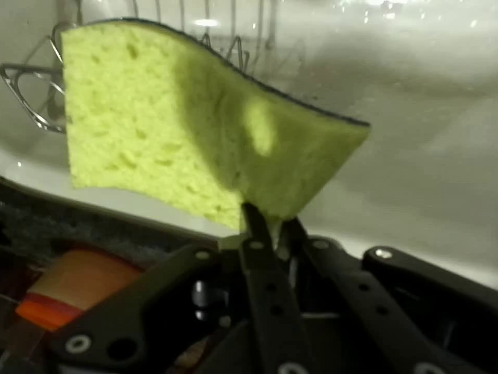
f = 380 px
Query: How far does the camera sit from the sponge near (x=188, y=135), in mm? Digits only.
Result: 162
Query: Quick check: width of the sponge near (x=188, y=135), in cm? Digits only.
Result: 7.0
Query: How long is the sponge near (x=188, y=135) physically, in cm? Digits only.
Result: 12.2
